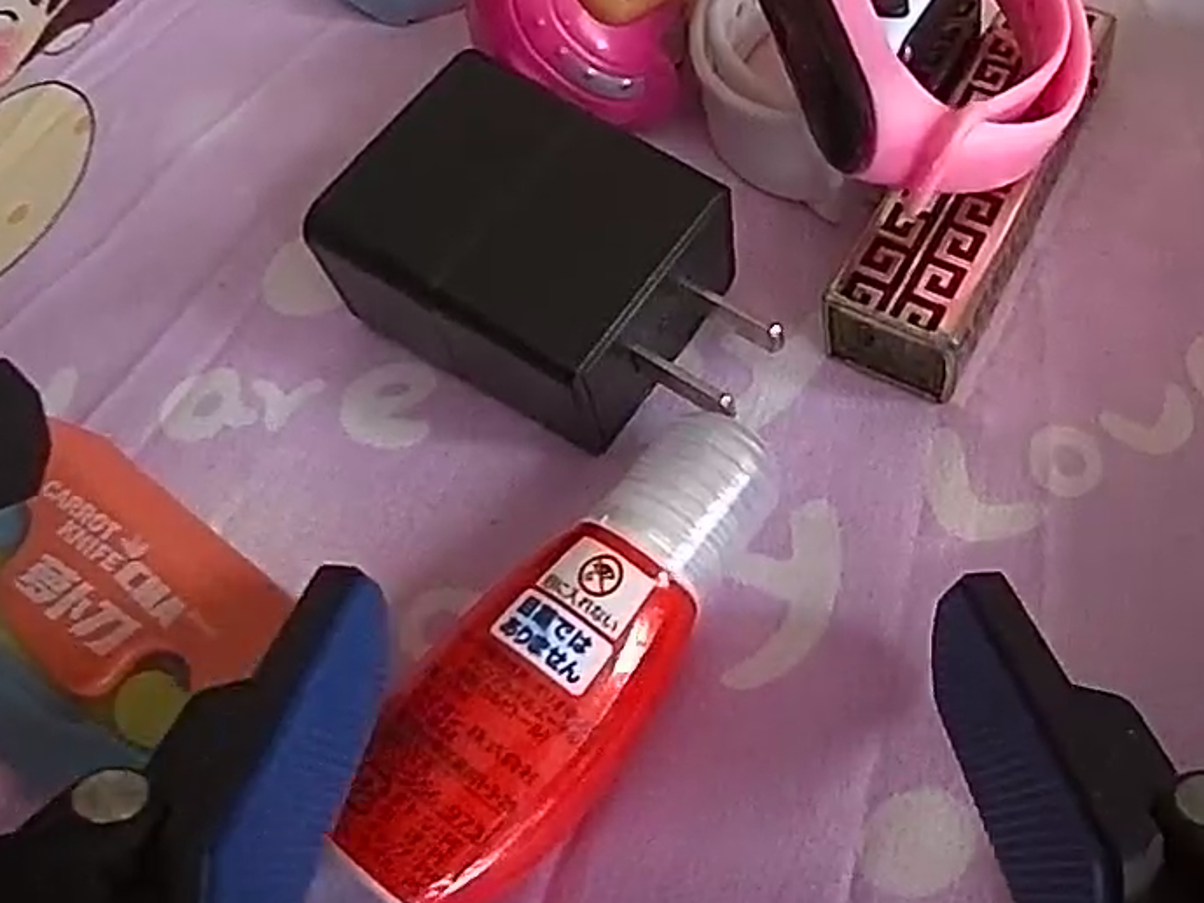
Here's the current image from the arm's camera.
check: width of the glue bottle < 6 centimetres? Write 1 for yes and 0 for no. 1
